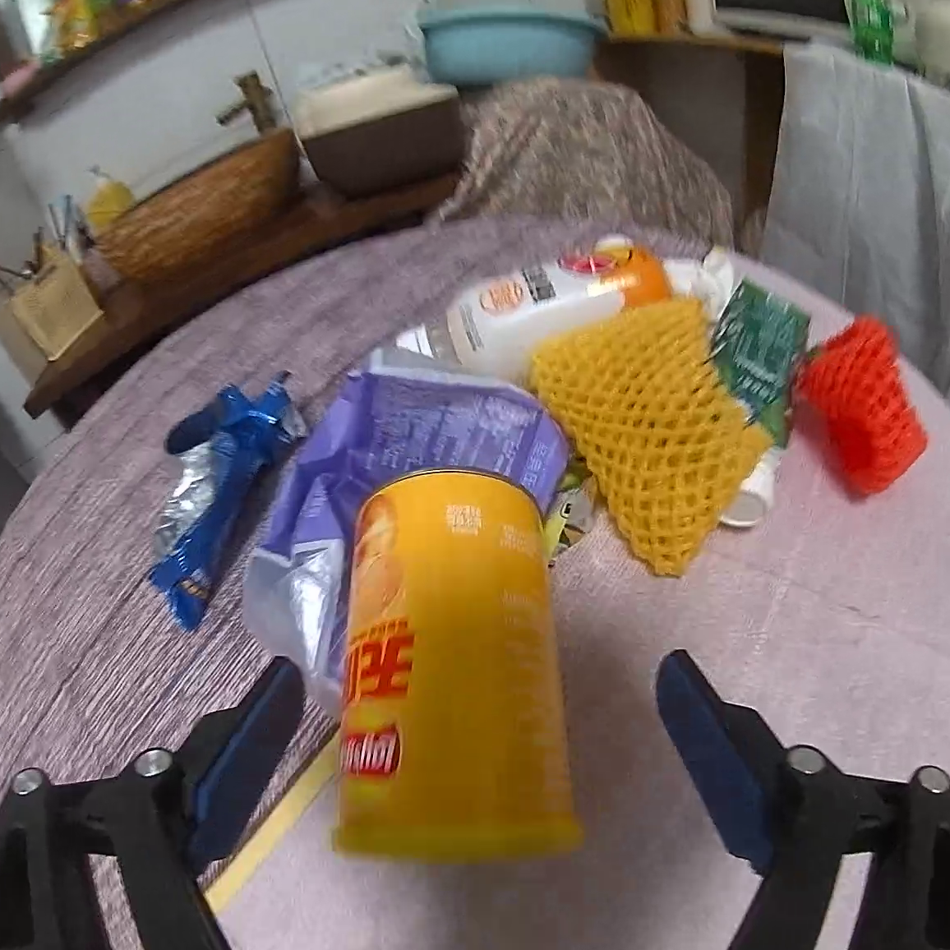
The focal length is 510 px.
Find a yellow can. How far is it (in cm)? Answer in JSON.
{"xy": [454, 762], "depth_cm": 10.4}
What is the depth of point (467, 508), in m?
0.145
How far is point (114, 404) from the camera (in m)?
0.381
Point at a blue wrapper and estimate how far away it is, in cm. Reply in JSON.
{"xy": [239, 435], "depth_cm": 24.3}
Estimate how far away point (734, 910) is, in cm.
11.5
